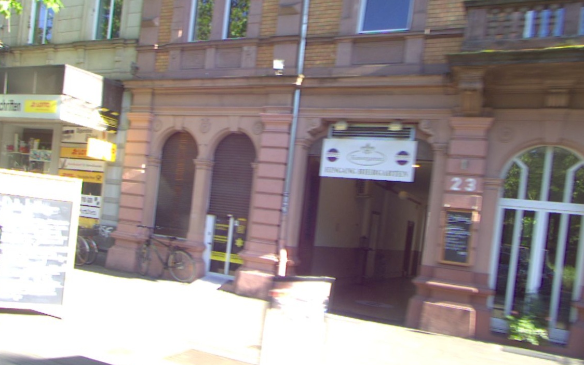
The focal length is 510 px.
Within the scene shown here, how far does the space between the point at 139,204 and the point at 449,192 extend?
6828 mm

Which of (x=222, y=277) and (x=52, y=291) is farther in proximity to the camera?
(x=222, y=277)

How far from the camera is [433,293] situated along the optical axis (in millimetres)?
9209

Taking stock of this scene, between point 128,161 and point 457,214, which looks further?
point 128,161

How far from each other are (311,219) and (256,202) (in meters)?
1.74

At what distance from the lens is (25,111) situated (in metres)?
11.2

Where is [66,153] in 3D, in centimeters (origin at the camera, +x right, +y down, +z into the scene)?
(-592, -73, 1315)

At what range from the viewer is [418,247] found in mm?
24438

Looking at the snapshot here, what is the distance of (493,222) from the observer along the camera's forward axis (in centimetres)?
904

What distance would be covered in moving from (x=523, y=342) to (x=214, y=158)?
7081 mm

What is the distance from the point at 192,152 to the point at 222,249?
230cm

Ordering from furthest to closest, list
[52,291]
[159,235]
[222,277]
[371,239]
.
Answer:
[371,239]
[159,235]
[222,277]
[52,291]

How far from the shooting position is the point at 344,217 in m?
14.9

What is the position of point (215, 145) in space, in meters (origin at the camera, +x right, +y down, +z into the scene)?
(-1.73, -0.79, 11.50)

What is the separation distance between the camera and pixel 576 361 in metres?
7.69

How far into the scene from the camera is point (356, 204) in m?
15.8

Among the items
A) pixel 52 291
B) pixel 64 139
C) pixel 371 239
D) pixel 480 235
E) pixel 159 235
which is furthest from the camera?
pixel 371 239

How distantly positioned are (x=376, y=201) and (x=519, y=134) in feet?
28.9

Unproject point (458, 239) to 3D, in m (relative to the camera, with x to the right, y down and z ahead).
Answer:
(2.86, 0.97, 9.04)

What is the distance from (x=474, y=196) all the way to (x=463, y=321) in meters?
2.06

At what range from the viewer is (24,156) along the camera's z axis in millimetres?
14822

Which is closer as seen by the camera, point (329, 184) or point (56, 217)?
point (56, 217)

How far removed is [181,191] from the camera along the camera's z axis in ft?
38.8
